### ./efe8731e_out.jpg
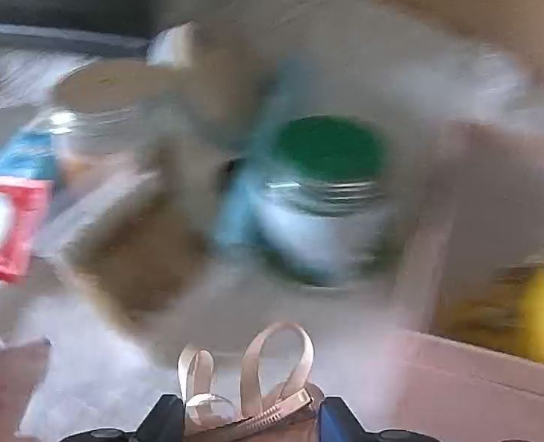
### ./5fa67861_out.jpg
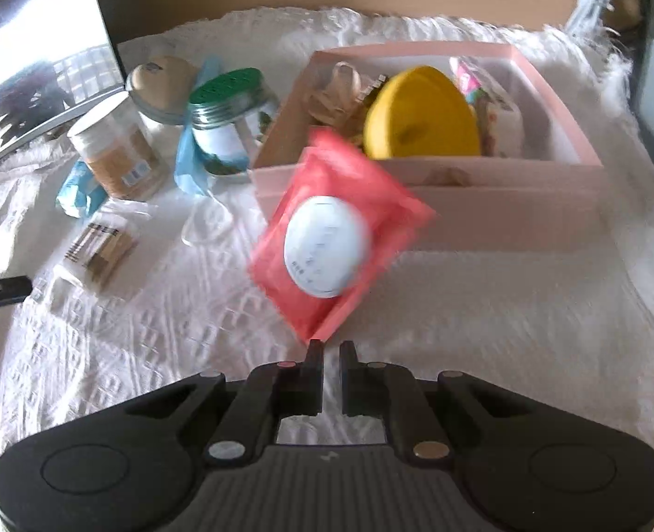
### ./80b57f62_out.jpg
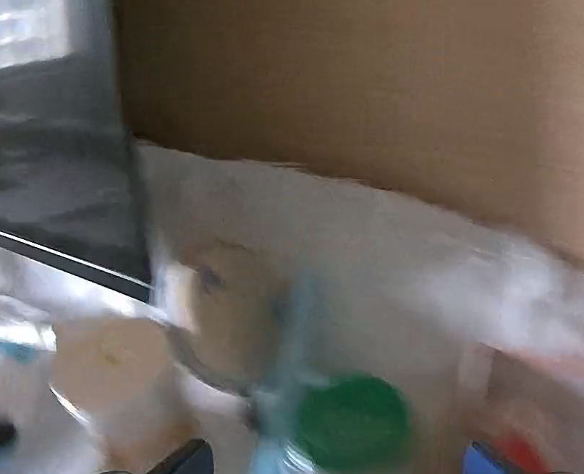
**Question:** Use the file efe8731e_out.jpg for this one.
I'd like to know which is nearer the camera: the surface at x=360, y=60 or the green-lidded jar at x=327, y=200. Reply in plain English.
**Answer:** Out of the surface at x=360, y=60 and the green-lidded jar at x=327, y=200, closest to the camera is the green-lidded jar at x=327, y=200.

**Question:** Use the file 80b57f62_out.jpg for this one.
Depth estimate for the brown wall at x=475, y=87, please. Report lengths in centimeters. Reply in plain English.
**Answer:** The picture puts the brown wall at x=475, y=87 at a depth of 31.3 cm.

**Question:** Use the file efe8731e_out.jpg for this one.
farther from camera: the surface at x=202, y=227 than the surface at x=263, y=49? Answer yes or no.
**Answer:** no

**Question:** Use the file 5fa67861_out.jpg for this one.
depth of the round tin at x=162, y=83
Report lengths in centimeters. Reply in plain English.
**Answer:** The picture puts the round tin at x=162, y=83 at a depth of 28.2 cm.

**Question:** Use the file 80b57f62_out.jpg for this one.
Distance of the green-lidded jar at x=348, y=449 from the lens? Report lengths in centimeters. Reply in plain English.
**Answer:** Along the camera's viewing axis, the green-lidded jar at x=348, y=449 is 24.2 cm out.

